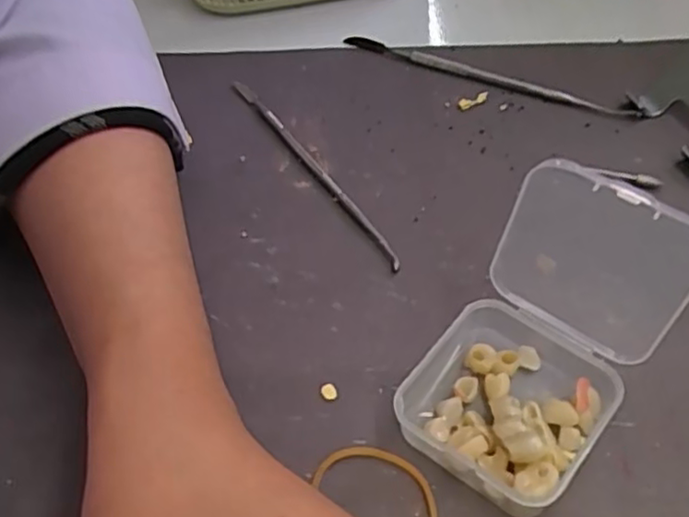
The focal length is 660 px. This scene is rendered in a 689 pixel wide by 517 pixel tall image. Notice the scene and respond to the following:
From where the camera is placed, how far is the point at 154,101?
25.0 centimetres

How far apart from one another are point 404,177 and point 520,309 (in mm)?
98

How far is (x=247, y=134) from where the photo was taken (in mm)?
318

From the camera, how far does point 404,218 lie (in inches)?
10.90

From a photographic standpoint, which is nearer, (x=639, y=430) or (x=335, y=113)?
(x=639, y=430)

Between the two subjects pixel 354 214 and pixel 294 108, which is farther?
pixel 294 108

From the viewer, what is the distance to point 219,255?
26.7 centimetres

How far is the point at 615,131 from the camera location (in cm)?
30.6

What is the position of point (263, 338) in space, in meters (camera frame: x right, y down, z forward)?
(-0.029, 0.029, 0.240)

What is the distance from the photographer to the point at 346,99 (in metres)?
0.33

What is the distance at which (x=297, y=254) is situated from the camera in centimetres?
26.7

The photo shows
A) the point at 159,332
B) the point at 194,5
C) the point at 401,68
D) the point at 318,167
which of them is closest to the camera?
the point at 159,332

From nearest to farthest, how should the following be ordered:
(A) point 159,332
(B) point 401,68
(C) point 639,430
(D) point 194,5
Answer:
(A) point 159,332 → (C) point 639,430 → (B) point 401,68 → (D) point 194,5

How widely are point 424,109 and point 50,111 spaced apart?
0.551 ft

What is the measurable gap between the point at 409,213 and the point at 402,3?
7.40 inches

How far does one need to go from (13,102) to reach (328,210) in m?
0.12

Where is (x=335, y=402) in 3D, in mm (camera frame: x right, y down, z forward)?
(-3, 48, 221)

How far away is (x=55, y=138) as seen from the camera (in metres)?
0.23

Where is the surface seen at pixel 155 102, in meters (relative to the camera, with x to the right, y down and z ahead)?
(-0.071, -0.059, 0.251)

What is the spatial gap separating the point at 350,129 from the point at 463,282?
103 millimetres

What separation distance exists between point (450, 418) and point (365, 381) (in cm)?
3.2

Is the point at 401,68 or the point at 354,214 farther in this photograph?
the point at 401,68

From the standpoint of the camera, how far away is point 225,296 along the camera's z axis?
25.1cm
